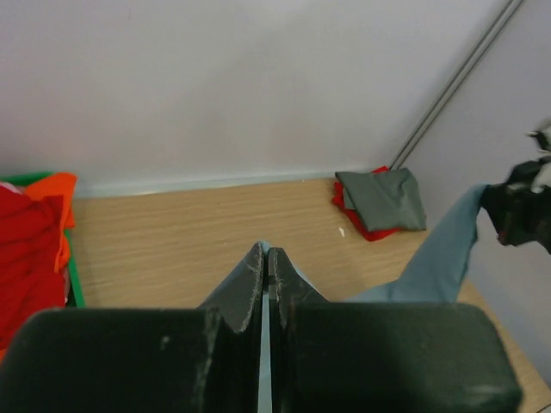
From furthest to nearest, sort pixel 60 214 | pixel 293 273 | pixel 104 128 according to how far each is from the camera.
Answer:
pixel 104 128 → pixel 60 214 → pixel 293 273

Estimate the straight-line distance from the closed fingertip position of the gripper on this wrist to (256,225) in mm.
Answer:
671

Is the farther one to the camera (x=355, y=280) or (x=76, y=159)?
(x=355, y=280)

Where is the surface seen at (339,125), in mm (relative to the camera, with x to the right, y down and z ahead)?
(169, -222, 900)

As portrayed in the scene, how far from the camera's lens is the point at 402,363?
0.031 metres

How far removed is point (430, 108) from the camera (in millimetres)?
974

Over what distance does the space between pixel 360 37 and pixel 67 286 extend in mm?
737

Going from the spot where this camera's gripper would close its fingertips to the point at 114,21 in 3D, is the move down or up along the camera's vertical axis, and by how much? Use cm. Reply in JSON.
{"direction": "up", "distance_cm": 31.5}

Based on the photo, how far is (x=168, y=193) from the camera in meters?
0.811

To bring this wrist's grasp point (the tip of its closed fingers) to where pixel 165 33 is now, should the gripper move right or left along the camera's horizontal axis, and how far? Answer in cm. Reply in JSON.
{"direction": "left", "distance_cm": 18.5}

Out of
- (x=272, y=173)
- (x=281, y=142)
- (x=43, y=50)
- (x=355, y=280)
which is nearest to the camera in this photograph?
(x=43, y=50)

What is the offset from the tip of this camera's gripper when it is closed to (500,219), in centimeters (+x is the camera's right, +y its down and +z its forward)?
(26.5, -0.5, 24.0)

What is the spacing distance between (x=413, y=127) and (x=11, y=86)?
97.8 centimetres

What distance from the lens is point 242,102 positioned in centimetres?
73.4

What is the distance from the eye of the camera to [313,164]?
39.09 inches

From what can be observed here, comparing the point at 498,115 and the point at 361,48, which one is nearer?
the point at 361,48

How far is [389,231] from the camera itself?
901 mm

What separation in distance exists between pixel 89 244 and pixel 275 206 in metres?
0.430

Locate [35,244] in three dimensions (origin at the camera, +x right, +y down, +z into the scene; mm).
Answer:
(-397, 60, 552)

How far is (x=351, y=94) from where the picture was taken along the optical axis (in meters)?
0.830

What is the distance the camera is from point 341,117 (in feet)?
2.886

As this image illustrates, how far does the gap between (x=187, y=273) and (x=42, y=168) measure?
36.7 cm

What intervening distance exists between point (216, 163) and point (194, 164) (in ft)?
0.185

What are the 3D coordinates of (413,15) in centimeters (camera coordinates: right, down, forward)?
(29.3, -41.3, 71.3)

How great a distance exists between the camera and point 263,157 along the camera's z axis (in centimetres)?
89.2

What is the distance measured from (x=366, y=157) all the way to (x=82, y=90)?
78.0cm
